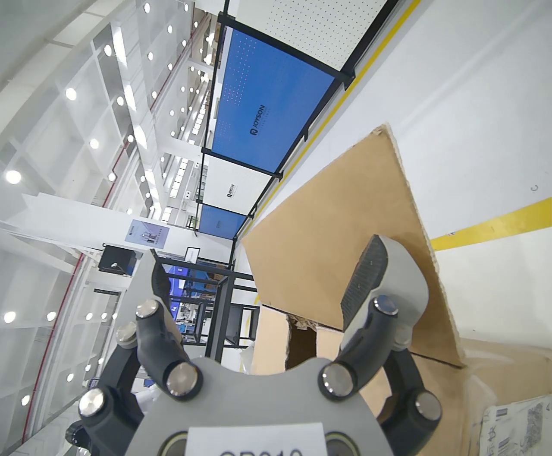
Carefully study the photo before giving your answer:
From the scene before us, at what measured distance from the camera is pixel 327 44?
1.493 meters

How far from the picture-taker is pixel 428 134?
36.63 inches

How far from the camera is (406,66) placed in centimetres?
112.0

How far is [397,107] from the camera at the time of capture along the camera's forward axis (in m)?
1.153

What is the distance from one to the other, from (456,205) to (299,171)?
1.808 meters

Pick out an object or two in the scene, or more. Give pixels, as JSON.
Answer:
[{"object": "printed label", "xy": [518, 423]}]

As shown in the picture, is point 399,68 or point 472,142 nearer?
point 472,142

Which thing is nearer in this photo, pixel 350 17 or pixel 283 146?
pixel 350 17

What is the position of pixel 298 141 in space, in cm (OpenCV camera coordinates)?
(36.2, -107.9, 240.6)

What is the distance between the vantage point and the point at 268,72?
172.8 cm

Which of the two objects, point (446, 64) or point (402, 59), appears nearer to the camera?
point (446, 64)

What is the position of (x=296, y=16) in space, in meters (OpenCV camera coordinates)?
(0.212, -1.572, 1.349)

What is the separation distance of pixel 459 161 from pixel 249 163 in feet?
7.727

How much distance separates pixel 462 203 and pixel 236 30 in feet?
6.190

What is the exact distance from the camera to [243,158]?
2.736m

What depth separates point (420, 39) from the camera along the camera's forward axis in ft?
3.412

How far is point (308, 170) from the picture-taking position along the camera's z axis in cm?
220.7

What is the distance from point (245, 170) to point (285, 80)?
132.4 centimetres
